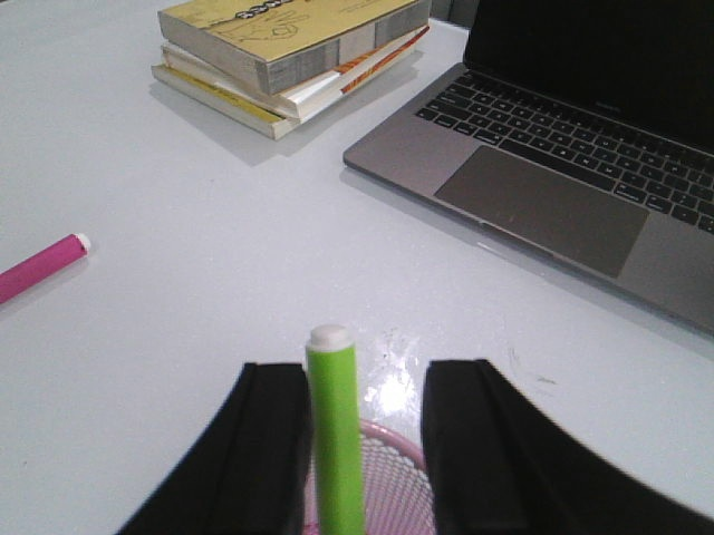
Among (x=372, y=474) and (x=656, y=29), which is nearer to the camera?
(x=372, y=474)

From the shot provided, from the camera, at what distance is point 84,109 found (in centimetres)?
48.1

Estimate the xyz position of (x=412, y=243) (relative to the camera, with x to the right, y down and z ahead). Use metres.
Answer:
(0.042, -0.008, 0.388)

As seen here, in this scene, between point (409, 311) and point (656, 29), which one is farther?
point (656, 29)

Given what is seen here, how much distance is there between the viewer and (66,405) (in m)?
0.29

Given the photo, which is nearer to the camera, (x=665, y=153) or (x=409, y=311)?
(x=409, y=311)

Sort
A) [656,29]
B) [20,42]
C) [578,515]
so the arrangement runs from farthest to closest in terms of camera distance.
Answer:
[20,42] > [656,29] > [578,515]

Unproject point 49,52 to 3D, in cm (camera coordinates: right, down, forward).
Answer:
(-29.9, -19.9, 54.6)

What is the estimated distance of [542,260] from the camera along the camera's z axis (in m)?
0.38

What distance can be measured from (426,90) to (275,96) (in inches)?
5.96

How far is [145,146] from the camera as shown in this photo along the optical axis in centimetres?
45.0

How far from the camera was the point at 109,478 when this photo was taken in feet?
0.87

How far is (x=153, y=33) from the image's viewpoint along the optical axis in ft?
1.92

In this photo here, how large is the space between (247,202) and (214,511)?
0.35 metres

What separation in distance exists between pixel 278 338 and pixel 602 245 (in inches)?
9.11

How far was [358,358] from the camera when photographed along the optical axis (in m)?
0.32

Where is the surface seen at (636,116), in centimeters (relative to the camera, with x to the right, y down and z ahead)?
(25.3, -12.3, 49.5)

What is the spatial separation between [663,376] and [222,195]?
1.033 feet

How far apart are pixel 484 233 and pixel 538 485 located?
33.4 centimetres

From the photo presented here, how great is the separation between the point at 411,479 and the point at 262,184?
286 millimetres

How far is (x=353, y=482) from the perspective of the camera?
119 mm

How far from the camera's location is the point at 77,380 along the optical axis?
0.30 meters

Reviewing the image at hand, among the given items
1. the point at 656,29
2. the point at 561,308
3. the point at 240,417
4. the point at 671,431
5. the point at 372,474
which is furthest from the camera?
the point at 656,29
